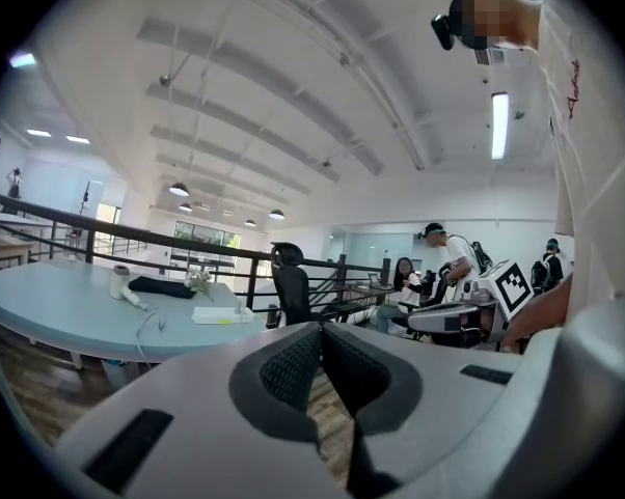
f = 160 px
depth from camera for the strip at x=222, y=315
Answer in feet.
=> 1.7
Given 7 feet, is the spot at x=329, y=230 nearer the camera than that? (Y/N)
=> N
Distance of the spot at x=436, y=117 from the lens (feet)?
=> 5.2
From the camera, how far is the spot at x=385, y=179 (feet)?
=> 12.3
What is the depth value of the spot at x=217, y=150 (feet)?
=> 12.4
